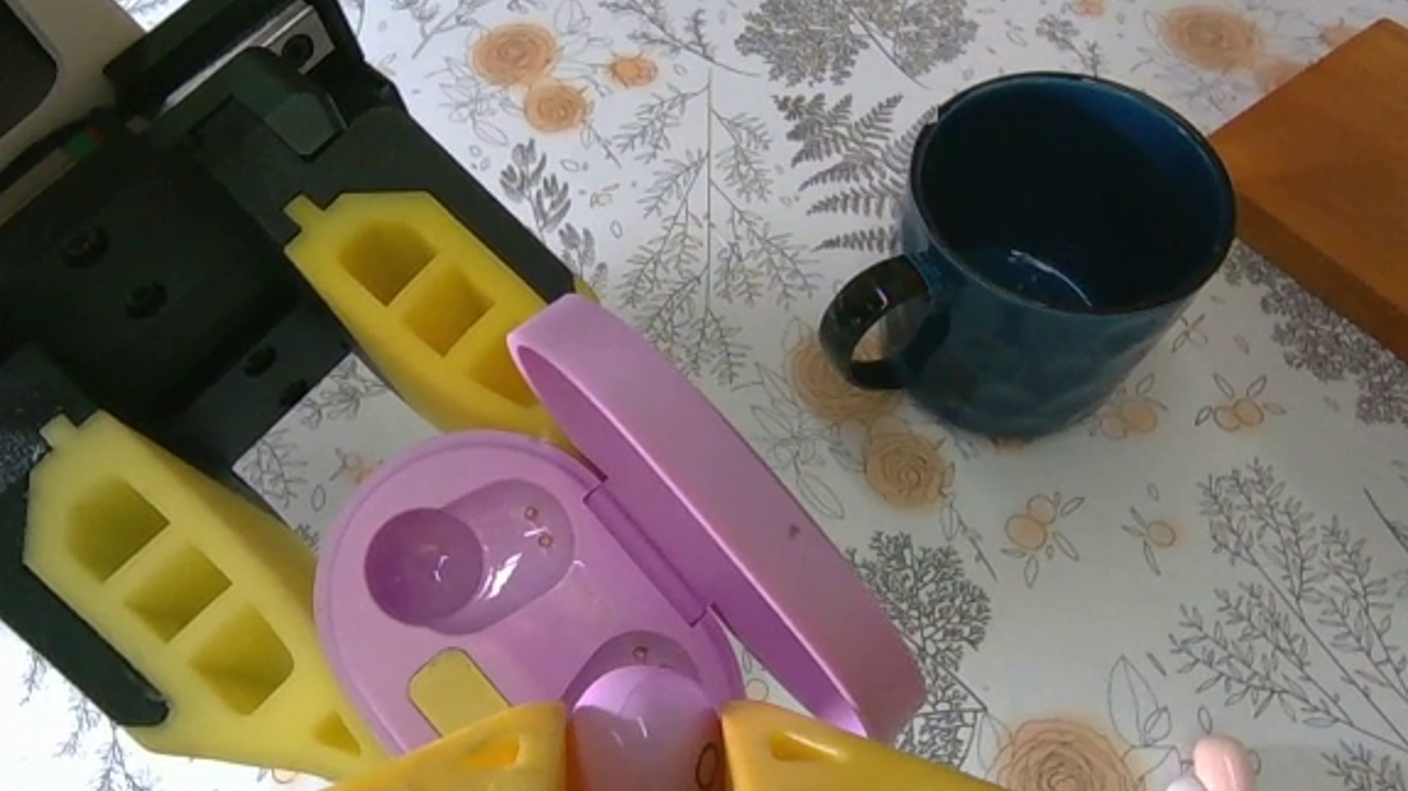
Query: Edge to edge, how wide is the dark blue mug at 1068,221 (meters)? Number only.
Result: 0.078
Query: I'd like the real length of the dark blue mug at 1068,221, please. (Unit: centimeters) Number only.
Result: 11.5
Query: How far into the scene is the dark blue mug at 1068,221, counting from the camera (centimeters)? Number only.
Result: 32.5
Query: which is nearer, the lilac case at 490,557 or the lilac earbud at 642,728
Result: lilac earbud
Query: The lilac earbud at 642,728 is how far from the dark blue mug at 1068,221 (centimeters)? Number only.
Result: 29.4
